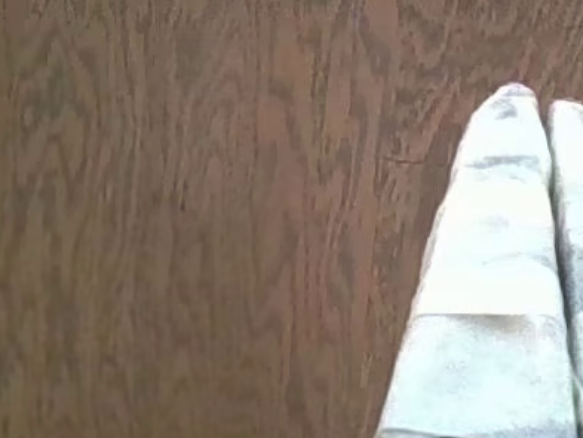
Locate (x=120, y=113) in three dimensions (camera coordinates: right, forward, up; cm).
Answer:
(-11.3, 67.3, 7.2)

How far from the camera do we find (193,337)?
0.645 meters

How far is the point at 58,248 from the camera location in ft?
2.183

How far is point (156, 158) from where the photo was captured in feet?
2.182

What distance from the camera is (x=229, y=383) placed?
637 millimetres

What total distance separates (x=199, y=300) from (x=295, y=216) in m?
0.083

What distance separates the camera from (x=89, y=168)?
67.0 cm

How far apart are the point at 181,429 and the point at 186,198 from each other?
0.150 meters

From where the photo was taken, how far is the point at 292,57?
0.661m

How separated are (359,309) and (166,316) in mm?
126

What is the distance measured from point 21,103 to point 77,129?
4.4 cm

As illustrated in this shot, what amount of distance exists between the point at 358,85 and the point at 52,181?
214mm

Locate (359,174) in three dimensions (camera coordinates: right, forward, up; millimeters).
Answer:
(47, 644, 30)

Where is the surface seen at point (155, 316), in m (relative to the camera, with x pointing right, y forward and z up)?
(-0.086, 0.650, -0.063)

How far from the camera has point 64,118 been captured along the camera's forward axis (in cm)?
67.8

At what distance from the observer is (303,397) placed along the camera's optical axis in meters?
0.630

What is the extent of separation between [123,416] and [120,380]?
0.89 inches

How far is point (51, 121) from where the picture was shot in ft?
2.228
